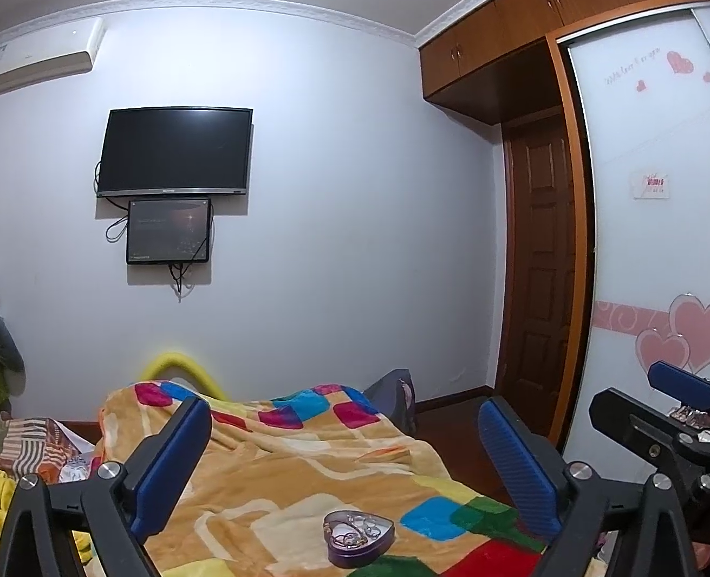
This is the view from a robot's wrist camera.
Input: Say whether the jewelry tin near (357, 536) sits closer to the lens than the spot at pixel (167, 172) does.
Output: yes
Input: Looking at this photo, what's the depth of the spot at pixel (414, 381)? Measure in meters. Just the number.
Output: 2.02
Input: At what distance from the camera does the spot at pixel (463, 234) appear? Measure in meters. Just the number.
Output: 2.09
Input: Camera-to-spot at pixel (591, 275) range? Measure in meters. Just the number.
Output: 1.04
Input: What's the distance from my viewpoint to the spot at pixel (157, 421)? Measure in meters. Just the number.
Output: 0.64
